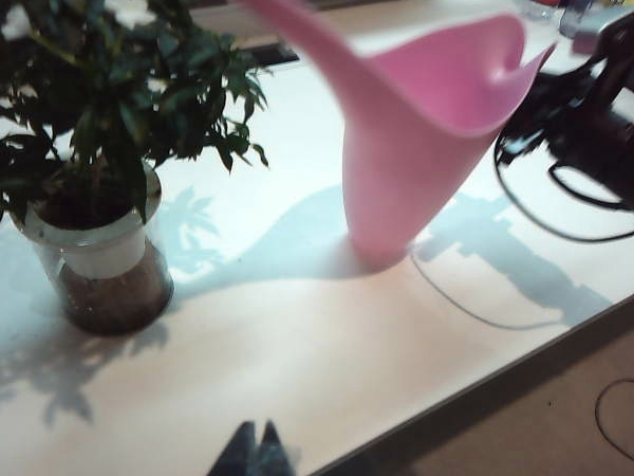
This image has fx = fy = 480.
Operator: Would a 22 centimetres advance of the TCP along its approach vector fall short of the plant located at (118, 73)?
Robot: Nope.
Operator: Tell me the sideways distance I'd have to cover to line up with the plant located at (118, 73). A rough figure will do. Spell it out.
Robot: Left: seven centimetres.
